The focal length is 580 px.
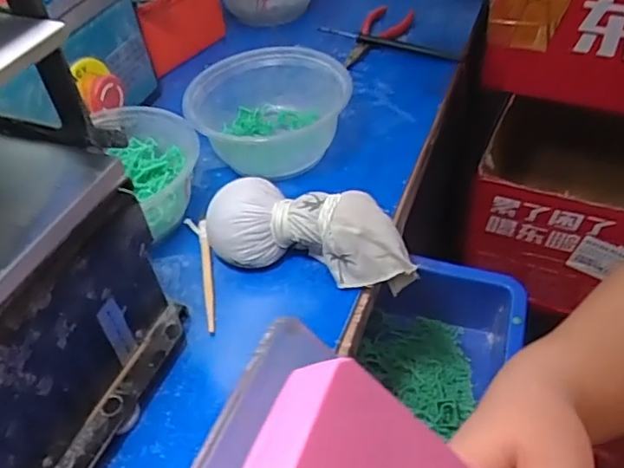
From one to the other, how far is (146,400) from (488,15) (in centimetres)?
52.4

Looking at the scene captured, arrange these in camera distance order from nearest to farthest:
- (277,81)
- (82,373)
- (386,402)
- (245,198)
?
1. (386,402)
2. (82,373)
3. (245,198)
4. (277,81)

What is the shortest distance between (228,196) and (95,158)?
13.0 cm

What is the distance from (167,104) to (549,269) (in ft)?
1.482

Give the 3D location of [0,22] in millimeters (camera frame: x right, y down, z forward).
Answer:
(-129, -88, 239)

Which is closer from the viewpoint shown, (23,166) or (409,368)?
(23,166)

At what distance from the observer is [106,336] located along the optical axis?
0.328 metres

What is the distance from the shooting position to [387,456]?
0.537ft

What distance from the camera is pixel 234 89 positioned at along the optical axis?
51.5cm

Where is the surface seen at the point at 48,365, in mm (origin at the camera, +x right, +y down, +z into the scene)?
(-130, 65, 285)

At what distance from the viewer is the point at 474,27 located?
62.2cm

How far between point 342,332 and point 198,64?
379 mm

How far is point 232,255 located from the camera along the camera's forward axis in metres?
0.402

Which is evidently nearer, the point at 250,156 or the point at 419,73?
the point at 250,156

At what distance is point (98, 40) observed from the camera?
49.1cm

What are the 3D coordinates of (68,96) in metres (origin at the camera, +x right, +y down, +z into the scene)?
(-0.112, -0.063, 0.266)

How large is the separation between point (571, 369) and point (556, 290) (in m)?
0.394

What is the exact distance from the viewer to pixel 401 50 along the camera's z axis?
0.608 meters

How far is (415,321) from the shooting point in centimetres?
53.0

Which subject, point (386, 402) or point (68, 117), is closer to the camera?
point (386, 402)

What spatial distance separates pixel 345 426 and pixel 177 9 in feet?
1.733

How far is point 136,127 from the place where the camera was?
18.79 inches

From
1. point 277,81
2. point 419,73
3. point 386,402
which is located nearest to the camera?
point 386,402
